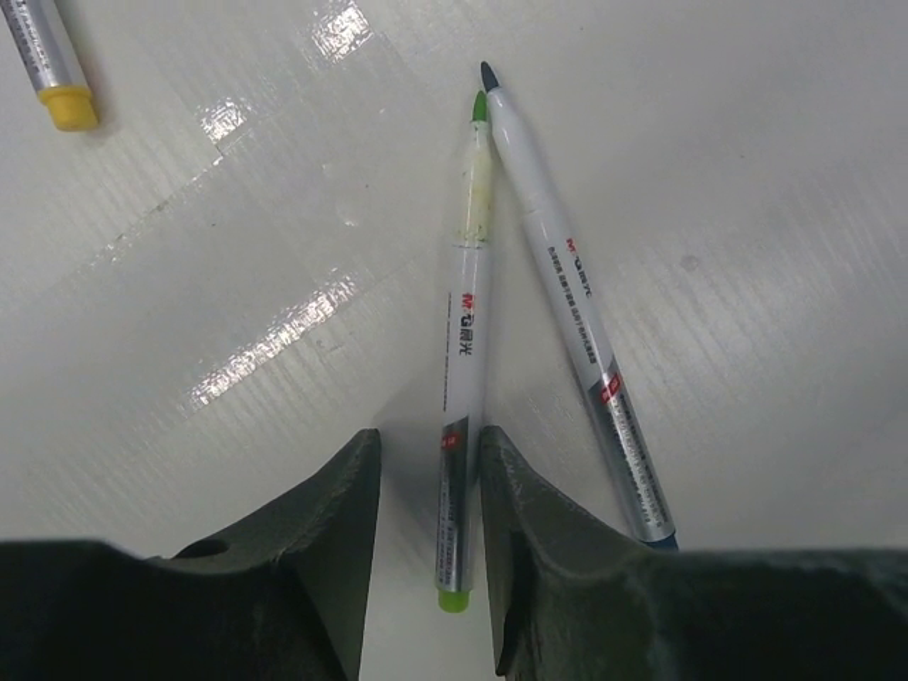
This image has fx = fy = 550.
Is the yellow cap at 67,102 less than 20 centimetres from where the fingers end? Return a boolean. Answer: true
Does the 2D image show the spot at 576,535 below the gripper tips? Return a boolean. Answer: True.
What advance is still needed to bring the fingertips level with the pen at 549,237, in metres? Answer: About 0.026 metres.
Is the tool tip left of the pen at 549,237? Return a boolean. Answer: true
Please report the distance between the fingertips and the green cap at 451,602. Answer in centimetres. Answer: It's 4.8 centimetres.
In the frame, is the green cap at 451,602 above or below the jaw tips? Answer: In the frame, the green cap at 451,602 is below the jaw tips.
